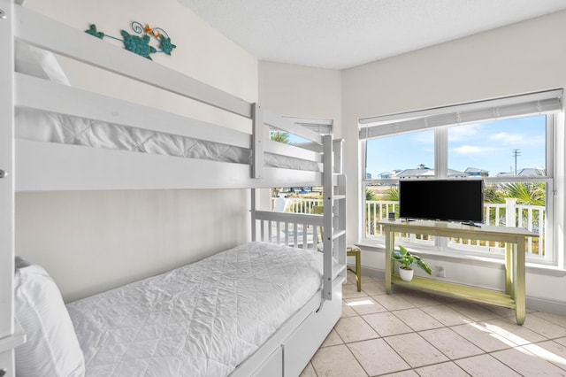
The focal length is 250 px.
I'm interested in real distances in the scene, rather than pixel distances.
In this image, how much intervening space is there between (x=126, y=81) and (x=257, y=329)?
1.76 metres

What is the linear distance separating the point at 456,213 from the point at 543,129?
1.13 m

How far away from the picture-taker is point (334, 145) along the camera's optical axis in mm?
2312

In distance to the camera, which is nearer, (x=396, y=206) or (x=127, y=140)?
(x=127, y=140)

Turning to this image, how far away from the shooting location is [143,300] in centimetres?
130

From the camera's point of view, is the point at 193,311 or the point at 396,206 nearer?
the point at 193,311

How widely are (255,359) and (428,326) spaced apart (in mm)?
1728

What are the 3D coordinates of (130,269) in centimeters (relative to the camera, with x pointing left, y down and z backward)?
(106, 56, -173)

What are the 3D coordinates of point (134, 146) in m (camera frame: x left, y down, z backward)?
(0.48, -0.14, -0.81)

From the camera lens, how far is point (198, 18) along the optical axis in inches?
90.2

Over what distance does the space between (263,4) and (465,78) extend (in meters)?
2.14

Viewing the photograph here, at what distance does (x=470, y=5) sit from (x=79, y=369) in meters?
3.33

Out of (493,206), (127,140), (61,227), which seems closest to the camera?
(127,140)

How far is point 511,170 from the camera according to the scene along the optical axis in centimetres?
253

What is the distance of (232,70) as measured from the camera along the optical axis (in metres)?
2.70

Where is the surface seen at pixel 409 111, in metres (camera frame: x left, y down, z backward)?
(-1.48, -0.89, -2.91)

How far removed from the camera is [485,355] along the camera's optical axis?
1728 millimetres

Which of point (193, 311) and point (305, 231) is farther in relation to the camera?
point (305, 231)

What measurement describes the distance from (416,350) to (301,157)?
1600mm

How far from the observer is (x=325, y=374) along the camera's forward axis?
1.57 meters

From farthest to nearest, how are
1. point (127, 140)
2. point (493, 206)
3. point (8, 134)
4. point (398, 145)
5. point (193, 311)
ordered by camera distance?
point (398, 145), point (493, 206), point (193, 311), point (127, 140), point (8, 134)

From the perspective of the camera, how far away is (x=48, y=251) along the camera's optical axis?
137cm

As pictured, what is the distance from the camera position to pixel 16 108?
576 mm
